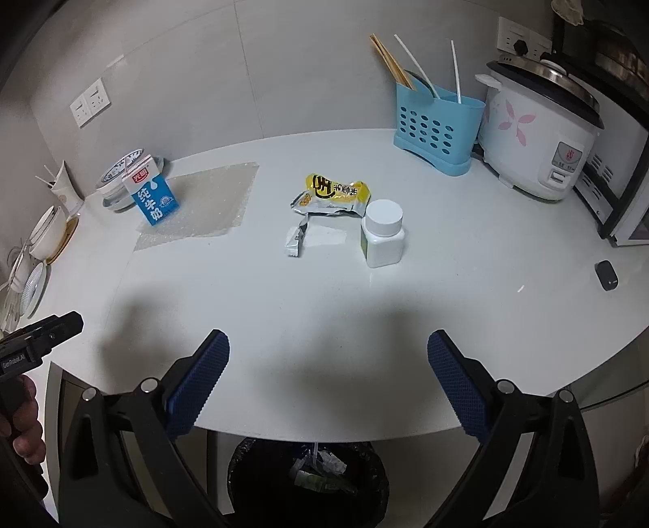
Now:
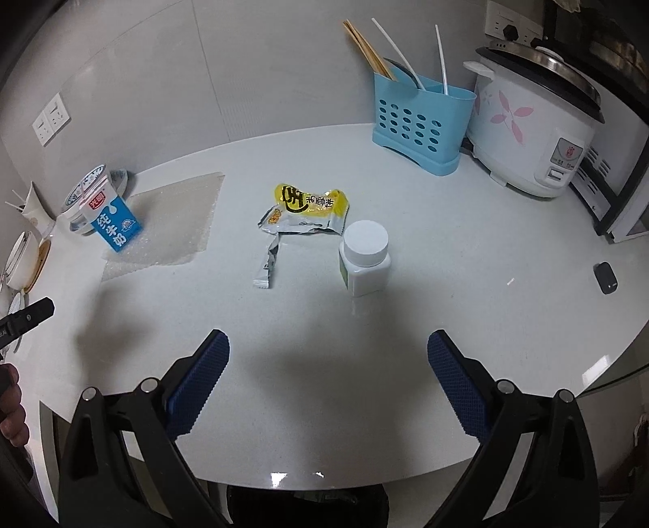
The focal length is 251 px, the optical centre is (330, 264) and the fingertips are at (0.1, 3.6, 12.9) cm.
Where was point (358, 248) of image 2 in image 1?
[378, 220]
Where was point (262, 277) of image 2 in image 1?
[292, 245]
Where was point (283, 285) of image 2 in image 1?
[309, 256]
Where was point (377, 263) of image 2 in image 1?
[393, 234]
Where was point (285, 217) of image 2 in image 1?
[314, 201]
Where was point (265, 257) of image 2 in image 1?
[296, 230]
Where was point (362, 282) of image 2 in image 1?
[380, 251]
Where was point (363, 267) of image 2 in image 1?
[381, 237]
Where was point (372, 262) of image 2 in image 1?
[389, 233]
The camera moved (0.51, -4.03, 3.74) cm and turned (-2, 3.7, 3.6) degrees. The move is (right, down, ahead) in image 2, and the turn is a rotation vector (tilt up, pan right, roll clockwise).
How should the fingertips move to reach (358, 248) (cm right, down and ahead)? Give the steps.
Same point in image 1: (378, 220)
Lens distortion: small
Corrected for the turn = (378, 220) rotated by (2, -3.7, -3.6) degrees = (359, 209)
Disparity in y = 209 − 248 = -39 px
Pixels from centre = 209 − 264 = -55 px
Depth = (focal length × move down − pixels from centre × move ahead) ÷ disparity = (251 × (-4.03) − (-55) × 3.74) ÷ (-39) = (-1011.53 − (-205.7)) ÷ (-39) = -805.83 ÷ (-39) = 20.7 cm
Right of the camera = (x − centre x) × depth ÷ focal length = (358 − 330) × 20.7 ÷ 251 = 2.3 cm
Down from the camera = (y − centre y) × depth ÷ focal length = (248 − 264) × 20.7 ÷ 251 = -1.3 cm
From the fingertips = (right, down, depth) − fingertips = (2.3, -1.3, 20.7) − (0.1, 3.6, 12.9) = (2.2, -4.9, 7.8) cm
Between the fingers? no
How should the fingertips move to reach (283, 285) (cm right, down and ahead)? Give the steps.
Same point in image 1: (309, 256)
Lens distortion: small
Corrected for the turn = (309, 256) rotated by (2, -3.7, -3.6) degrees = (292, 249)
Disparity in y = 249 − 285 = -36 px
Pixels from centre = 249 − 264 = -15 px
Depth = (focal length × move down − pixels from centre × move ahead) ÷ disparity = (251 × (-4.03) − (-15) × 3.74) ÷ (-36) = (-1011.53 − (-56.1)) ÷ (-36) = -955.43 ÷ (-36) = 26.5 cm
Right of the camera = (x − centre x) × depth ÷ focal length = (283 − 330) × 26.5 ÷ 251 = -5.0 cm
Down from the camera = (y − centre y) × depth ÷ focal length = (285 − 264) × 26.5 ÷ 251 = 2.2 cm
From the fingertips = (right, down, depth) − fingertips = (-5.0, 2.2, 26.5) − (0.1, 3.6, 12.9) = (-5.1, -1.4, 13.6) cm
Between the fingers? no
